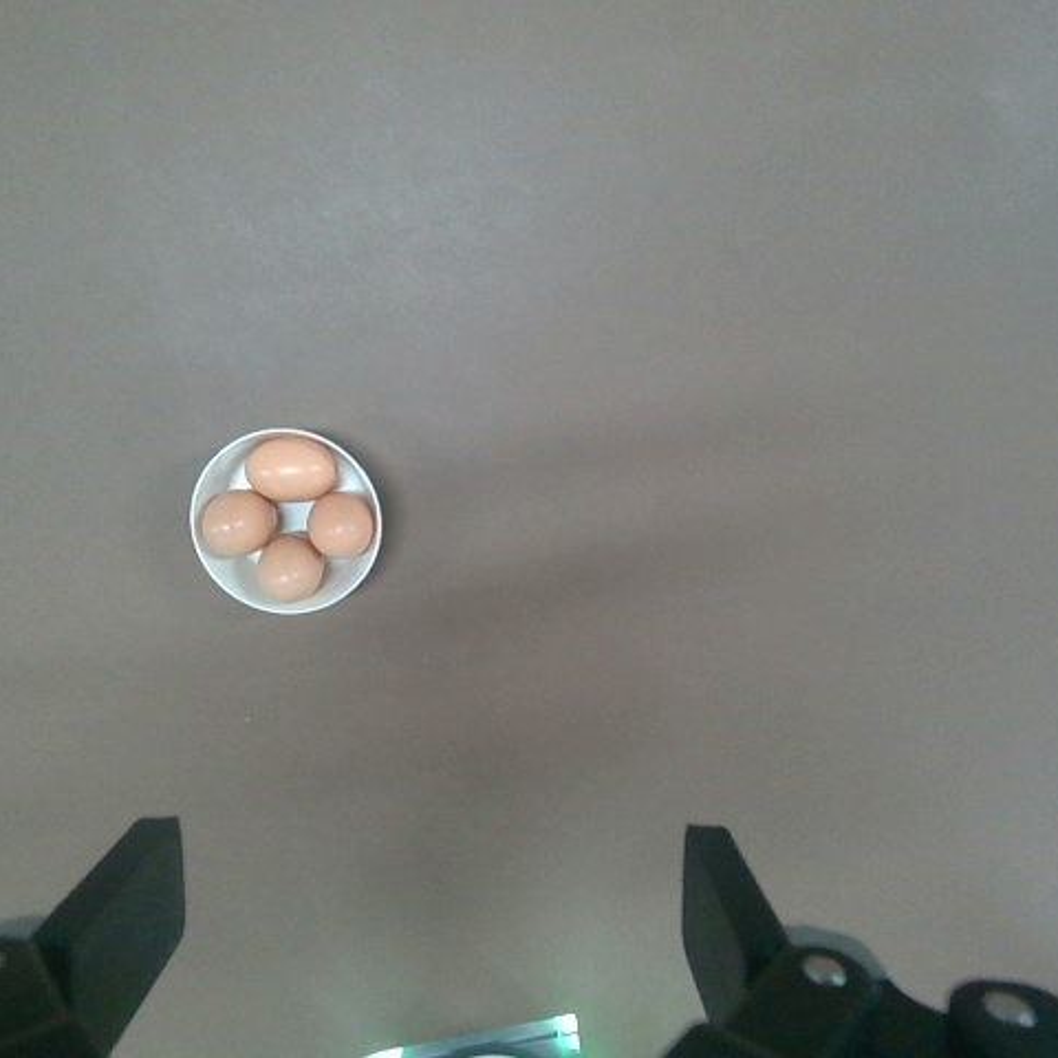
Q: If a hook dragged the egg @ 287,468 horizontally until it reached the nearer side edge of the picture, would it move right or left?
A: left
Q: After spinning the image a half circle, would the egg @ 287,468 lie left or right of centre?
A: right
